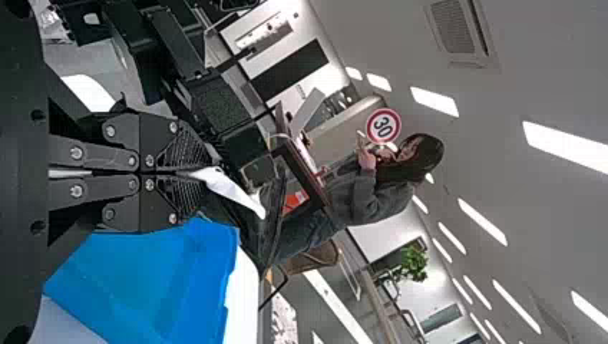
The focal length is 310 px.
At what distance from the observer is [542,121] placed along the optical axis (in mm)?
2673

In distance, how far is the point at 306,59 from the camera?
22.369 feet

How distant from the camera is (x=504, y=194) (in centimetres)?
398.6

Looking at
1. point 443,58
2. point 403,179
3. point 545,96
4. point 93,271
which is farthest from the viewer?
point 443,58

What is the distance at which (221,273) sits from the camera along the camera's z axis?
53.5 cm

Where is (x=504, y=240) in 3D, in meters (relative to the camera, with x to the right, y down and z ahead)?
(2.936, 1.042, 4.635)

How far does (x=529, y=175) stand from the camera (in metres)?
3.31

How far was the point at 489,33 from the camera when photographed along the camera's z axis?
2.71 metres

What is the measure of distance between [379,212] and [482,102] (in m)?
2.53

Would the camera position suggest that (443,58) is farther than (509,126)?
Yes

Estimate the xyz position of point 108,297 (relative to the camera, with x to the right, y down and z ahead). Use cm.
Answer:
(-20.0, 12.7, 30.8)

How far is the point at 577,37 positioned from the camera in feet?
6.61

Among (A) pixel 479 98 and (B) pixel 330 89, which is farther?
(B) pixel 330 89

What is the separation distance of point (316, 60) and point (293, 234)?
6.00 meters

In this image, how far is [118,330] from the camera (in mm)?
335

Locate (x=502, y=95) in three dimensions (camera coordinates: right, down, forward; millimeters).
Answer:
(1877, -731, 2984)

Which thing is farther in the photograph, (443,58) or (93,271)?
(443,58)

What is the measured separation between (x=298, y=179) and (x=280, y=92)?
580.1 cm

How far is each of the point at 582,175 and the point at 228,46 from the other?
6243 millimetres

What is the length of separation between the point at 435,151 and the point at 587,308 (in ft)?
11.93

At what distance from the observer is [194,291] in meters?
0.51

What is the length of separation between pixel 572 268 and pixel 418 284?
4.25 m

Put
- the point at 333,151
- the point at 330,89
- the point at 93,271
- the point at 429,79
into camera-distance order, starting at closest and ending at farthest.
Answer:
1. the point at 93,271
2. the point at 429,79
3. the point at 333,151
4. the point at 330,89
